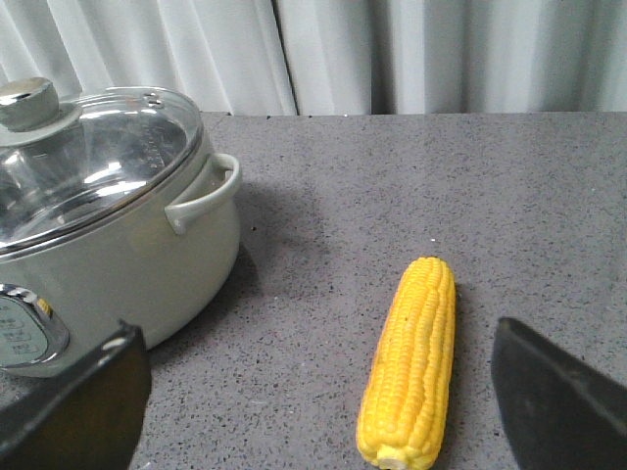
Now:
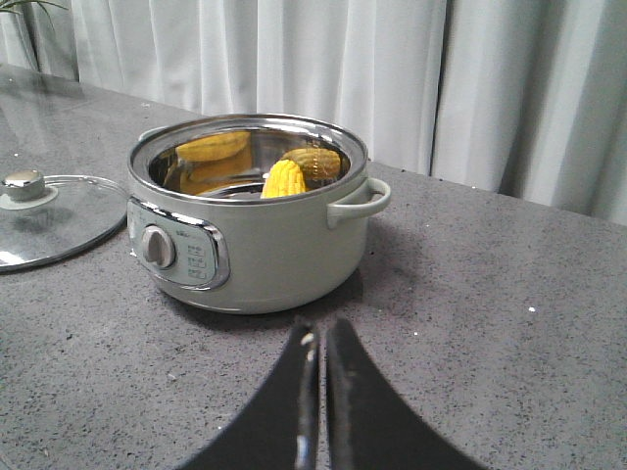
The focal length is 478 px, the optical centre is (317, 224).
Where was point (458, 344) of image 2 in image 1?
[366, 309]
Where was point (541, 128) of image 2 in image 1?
[394, 31]
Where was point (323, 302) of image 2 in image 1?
[210, 310]
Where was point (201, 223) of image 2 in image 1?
[2, 290]
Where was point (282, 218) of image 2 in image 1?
[109, 246]
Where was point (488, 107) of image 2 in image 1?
[333, 22]
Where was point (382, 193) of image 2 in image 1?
[231, 169]
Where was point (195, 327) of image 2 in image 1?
hidden
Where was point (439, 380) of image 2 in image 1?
[356, 361]
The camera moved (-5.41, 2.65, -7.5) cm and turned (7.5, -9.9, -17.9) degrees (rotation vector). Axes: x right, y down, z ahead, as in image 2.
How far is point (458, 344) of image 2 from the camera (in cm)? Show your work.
Same point in image 1: (366, 309)
Lens distortion: small
Without the rotation = (366, 309) rotated by (-7.5, 9.9, 17.9) degrees = (413, 403)
Shift in y = 403 − 344 = 59 px
Pixels from centre = 403 − 224 = 179 px
Depth = (focal length × move down − pixels from centre × move ahead) / shift = (478 × 2.65 − 179 × (-7.5)) / 59 = (1266.7 − (-1342.5)) / 59 = 2609.2 / 59 = 44.2 cm
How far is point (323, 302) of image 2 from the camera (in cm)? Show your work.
Same point in image 1: (210, 310)
Lens distortion: small
Without the rotation = (210, 310) rotated by (-7.5, 9.9, 17.9) degrees = (261, 347)
Shift in x = 261 − 323 = -62 px
Pixels from centre = 261 − 317 = -56 px
Depth = (focal length × move right − pixels from centre × move ahead) / shift = (478 × (-5.41) − (-56) × (-7.5)) / (-62) = (-2585.98 − 420) / (-62) = -3005.98 / (-62) = 48.5 cm
